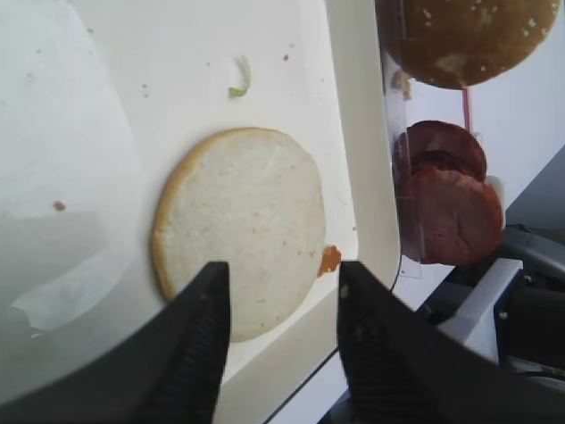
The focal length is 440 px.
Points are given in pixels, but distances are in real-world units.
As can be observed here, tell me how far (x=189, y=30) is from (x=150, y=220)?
0.075 metres

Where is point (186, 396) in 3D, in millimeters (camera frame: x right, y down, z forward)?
(-15, 30, 72)

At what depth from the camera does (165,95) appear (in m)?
0.164

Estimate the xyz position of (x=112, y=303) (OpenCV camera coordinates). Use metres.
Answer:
(-0.060, 0.032, 0.159)

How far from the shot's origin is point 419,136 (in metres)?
0.283

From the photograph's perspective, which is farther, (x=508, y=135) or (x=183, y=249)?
(x=508, y=135)

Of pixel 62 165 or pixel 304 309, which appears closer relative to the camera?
pixel 62 165

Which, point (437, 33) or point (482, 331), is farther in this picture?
point (482, 331)

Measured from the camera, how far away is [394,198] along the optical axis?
0.254 meters

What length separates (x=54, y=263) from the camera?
14.3cm

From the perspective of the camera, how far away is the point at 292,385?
0.205 meters

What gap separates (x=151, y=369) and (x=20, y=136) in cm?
9.7

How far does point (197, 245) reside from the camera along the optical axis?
0.568ft

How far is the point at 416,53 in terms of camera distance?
232 millimetres

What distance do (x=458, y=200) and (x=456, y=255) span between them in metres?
0.037

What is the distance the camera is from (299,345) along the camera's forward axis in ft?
0.738

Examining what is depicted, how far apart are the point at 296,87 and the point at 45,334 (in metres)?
0.151

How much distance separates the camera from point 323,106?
0.235m

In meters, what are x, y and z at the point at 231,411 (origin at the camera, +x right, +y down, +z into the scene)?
(-0.022, 0.085, 0.192)

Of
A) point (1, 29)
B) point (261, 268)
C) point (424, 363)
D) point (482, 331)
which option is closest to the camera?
point (424, 363)

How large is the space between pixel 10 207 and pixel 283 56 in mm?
134

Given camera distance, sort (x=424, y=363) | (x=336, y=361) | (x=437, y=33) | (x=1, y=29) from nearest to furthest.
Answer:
(x=424, y=363)
(x=1, y=29)
(x=437, y=33)
(x=336, y=361)

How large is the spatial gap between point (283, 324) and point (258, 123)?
104mm
